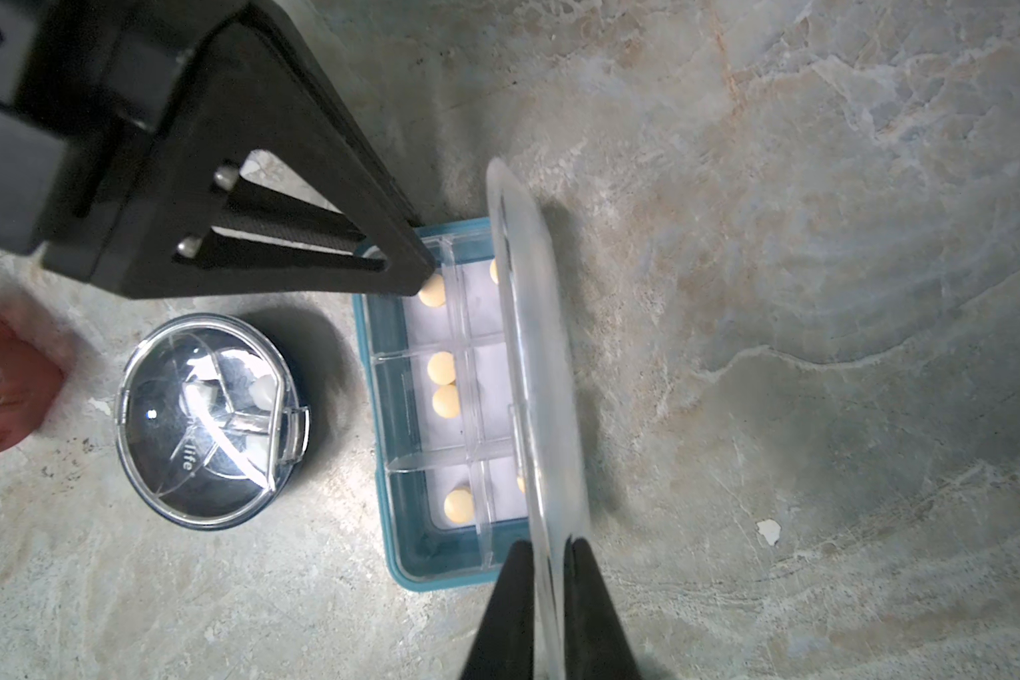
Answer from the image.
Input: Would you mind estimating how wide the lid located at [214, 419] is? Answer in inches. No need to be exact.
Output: 3 in or so.
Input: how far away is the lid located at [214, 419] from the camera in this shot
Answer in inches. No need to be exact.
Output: Estimated at 7 in.
